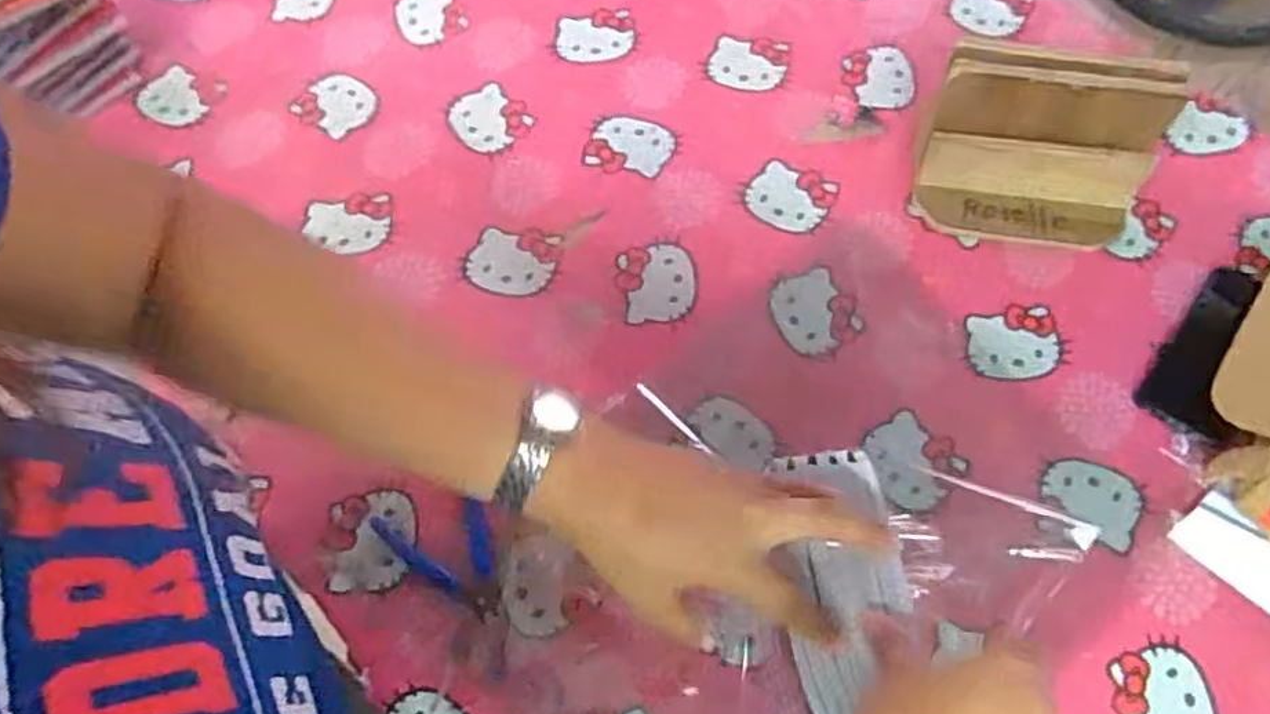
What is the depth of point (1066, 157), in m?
0.66
